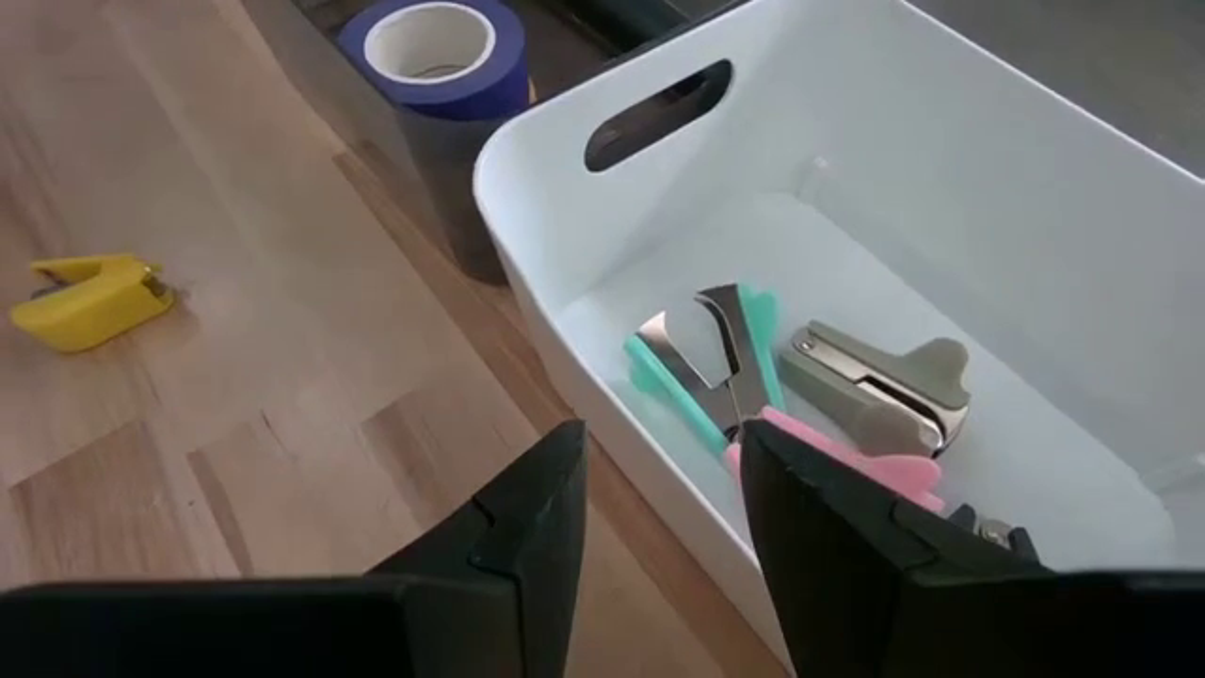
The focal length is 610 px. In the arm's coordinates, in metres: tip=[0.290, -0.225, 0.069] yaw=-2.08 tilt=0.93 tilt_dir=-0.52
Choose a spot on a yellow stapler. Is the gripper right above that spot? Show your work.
Yellow stapler: at (85, 300)
Where the gripper would land: (664, 497)
Offset right in the image ≈ -0.180 m
Offset up in the image ≈ 0.071 m
Image right, in the arm's axes = (cos(yaw), sin(yaw)) = (cos(-2.08), sin(-2.08)) = (-0.487, -0.873)
Image up, in the arm's axes = (-sin(yaw), cos(yaw)) = (0.873, -0.487)
Move = offset right × image right + offset up × image up = -0.180 × (-0.487, -0.873) + 0.071 × (0.873, -0.487) = (0.150, 0.123) m
New position = tip + move = (0.290, -0.225) + (0.150, 0.123) = (0.440, -0.102) m
Distance to move = √(0.150² + 0.123²) = 0.194 m
Lined up (within 0.02 m)? 0.194 ≥ 0.02, so no
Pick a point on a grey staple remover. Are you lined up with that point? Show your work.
Grey staple remover: at (876, 377)
Where the gripper would land: (664, 497)
Offset right in the image ≈ 0.065 m
Offset up in the image ≈ 0.043 m
Image right, in the arm's axes = (cos(yaw), sin(yaw)) = (cos(-2.08), sin(-2.08)) = (-0.487, -0.873)
Image up, in the arm's axes = (-sin(yaw), cos(yaw)) = (0.873, -0.487)
Move = offset right × image right + offset up × image up = 0.065 × (-0.487, -0.873) + 0.043 × (0.873, -0.487) = (0.006, -0.078) m
New position = tip + move = (0.290, -0.225) + (0.006, -0.078) = (0.296, -0.303) m
Distance to move = √(0.006² + (-0.078)²) = 0.078 m
Lined up (within 0.02 m)? 0.078 ≥ 0.02, so no
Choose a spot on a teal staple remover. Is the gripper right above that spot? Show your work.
Teal staple remover: at (710, 400)
Where the gripper would land: (664, 497)
Offset right in the image ≈ 0.017 m
Offset up in the image ≈ 0.038 m
Image right, in the arm's axes = (cos(yaw), sin(yaw)) = (cos(-2.08), sin(-2.08)) = (-0.487, -0.873)
Image up, in the arm's axes = (-sin(yaw), cos(yaw)) = (0.873, -0.487)
Move = offset right × image right + offset up × image up = 0.017 × (-0.487, -0.873) + 0.038 × (0.873, -0.487) = (0.025, -0.033) m
New position = tip + move = (0.290, -0.225) + (0.025, -0.033) = (0.315, -0.258) m
Distance to move = √(0.025² + (-0.033)²) = 0.041 m
Lined up (within 0.02 m)? 0.041 ≥ 0.02, so no
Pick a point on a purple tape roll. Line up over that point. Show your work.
Purple tape roll: at (433, 46)
Where the gripper would land: (664, 497)
Offset right in the image ≈ -0.076 m
Offset up in the image ≈ 0.161 m
Image right, in the arm's axes = (cos(yaw), sin(yaw)) = (cos(-2.08), sin(-2.08)) = (-0.487, -0.873)
Image up, in the arm's axes = (-sin(yaw), cos(yaw)) = (0.873, -0.487)
Move = offset right × image right + offset up × image up = -0.076 × (-0.487, -0.873) + 0.161 × (0.873, -0.487) = (0.178, -0.012) m
New position = tip + move = (0.290, -0.225) + (0.178, -0.012) = (0.468, -0.237) m
Distance to move = √(0.178² + (-0.012)²) = 0.178 m
Lined up to begin with (within 0.02 m)? 0.178 ≥ 0.02, so no
